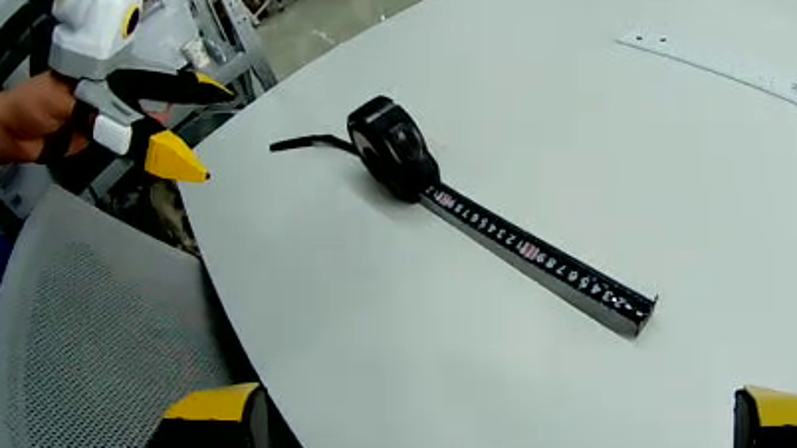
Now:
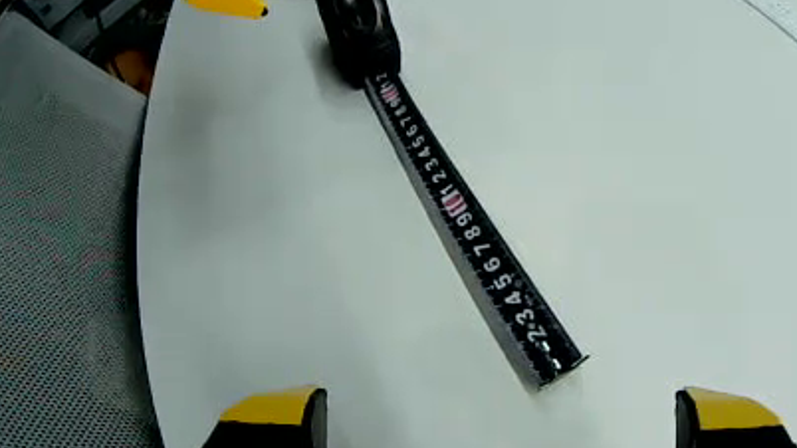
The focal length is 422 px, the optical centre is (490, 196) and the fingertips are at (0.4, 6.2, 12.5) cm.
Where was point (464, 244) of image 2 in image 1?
[550, 271]
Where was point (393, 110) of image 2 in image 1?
[452, 209]
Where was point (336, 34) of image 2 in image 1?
[384, 167]
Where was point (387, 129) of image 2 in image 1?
[454, 223]
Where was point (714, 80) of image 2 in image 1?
[655, 119]
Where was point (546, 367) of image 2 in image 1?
[635, 317]
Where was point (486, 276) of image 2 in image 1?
[573, 283]
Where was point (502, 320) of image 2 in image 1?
[597, 303]
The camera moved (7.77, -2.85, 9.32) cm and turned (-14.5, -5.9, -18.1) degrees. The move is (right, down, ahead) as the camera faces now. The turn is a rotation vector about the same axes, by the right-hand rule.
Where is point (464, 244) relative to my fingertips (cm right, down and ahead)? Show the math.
In image 1: (550, 271)
Lens distortion: small
Corrected for the turn = (550, 271) rotated by (14.5, 5.9, 18.1) degrees = (583, 187)
Parallax in x = 583 − 464 = 119 px
Pixels from centre = 583 − 490 = 93 px
Depth = (focal length × move right − pixels from centre × move ahead) ÷ parallax = (422 × 7.77 − 93 × 9.32) ÷ 119 = (3278.94 − 866.76) ÷ 119 = 2412.18 ÷ 119 = 20.3 cm
Right of the camera = (x − centre x) × depth ÷ focal length = (464 − 490) × 20.3 ÷ 422 = -1.3 cm
Down from the camera = (y − centre y) × depth ÷ focal length = (244 − 196) × 20.3 ÷ 422 = 2.3 cm
From the fingertips = (right, down, depth) − fingertips = (-1.3, 2.3, 20.3) − (0.4, 6.2, 12.5) = (-1.7, -3.9, 7.8) cm
Would closing now pinch that exact spot? no
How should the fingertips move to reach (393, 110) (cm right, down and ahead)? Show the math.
In image 1: (452, 209)
Lens distortion: small
Corrected for the turn = (452, 209) rotated by (14.5, 5.9, 18.1) degrees = (510, 97)
Parallax in x = 510 − 393 = 117 px
Pixels from centre = 510 − 490 = 20 px
Depth = (focal length × move right − pixels from centre × move ahead) ÷ parallax = (422 × 7.77 − 20 × 9.32) ÷ 117 = (3278.94 − 186.4) ÷ 117 = 3092.54 ÷ 117 = 26.4 cm
Right of the camera ≈ -6.3 cm
Down from the camera ≈ -5.6 cm
From the fingertips = (right, down, depth) − fingertips = (-6.3, -5.6, 26.4) − (0.4, 6.2, 12.5) = (-6.7, -11.8, 13.9) cm
Would closing now pinch that exact spot? no
